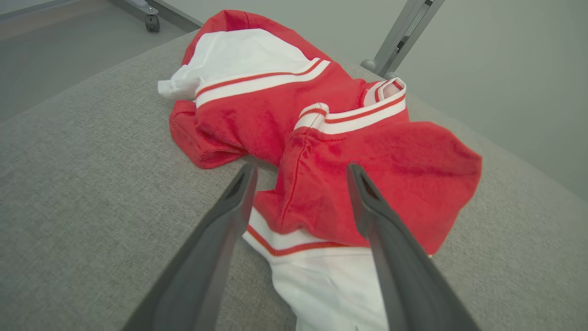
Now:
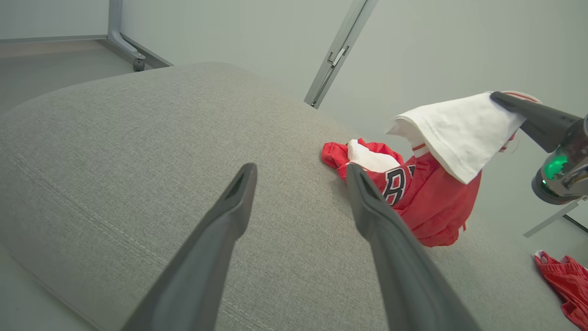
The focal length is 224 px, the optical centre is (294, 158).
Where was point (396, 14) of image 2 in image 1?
out of view
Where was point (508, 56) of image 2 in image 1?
out of view
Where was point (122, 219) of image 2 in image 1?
out of view
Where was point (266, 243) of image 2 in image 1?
out of view
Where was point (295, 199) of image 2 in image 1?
out of view
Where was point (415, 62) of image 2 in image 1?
out of view
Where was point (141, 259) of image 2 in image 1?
out of view
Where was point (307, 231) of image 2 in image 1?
out of view
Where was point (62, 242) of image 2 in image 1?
out of view
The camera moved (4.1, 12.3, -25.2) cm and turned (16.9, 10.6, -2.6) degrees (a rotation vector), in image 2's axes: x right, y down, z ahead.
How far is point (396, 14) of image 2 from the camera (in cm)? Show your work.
Match in image 1: out of view, so can't triangulate
Depth by eye ~ 65.8 cm
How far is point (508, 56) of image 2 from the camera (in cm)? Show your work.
Match in image 1: out of view, so can't triangulate
Depth by eye ~ 60.7 cm
